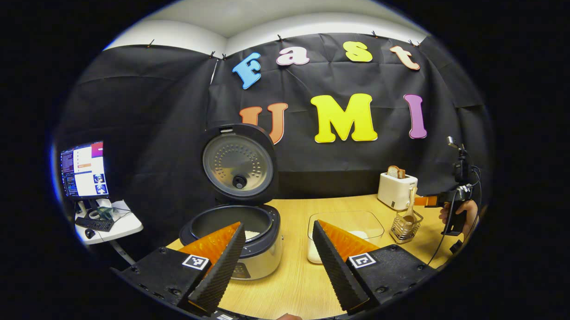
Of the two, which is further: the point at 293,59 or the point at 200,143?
the point at 293,59

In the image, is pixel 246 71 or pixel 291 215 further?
pixel 246 71

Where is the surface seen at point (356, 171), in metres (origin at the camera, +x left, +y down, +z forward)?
(-0.377, 0.069, 0.707)

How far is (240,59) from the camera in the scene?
0.86m

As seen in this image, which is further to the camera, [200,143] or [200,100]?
[200,100]

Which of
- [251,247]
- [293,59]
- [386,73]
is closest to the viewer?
[251,247]

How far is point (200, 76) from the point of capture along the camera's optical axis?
810 millimetres

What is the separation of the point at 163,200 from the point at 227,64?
4.095ft

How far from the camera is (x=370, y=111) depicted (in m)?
0.63

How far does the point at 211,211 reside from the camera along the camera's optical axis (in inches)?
13.09

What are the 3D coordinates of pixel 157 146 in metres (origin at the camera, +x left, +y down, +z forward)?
(0.759, -0.095, 0.631)

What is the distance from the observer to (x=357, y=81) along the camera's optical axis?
63.2 cm

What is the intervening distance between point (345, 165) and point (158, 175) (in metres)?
1.08

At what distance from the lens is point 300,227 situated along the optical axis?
483mm

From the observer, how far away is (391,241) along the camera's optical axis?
0.29 metres

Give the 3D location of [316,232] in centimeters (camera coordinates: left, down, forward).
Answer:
(-3.1, 8.0, 12.5)

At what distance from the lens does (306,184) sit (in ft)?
2.61

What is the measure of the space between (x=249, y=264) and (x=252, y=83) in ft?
3.44

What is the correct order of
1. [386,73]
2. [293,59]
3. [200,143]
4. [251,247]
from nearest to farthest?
[251,247] → [200,143] → [386,73] → [293,59]

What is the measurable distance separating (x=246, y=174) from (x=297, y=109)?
1.858 ft

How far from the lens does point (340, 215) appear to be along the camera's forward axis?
395mm

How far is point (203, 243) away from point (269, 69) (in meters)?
1.06

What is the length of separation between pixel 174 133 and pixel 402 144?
1.32 metres
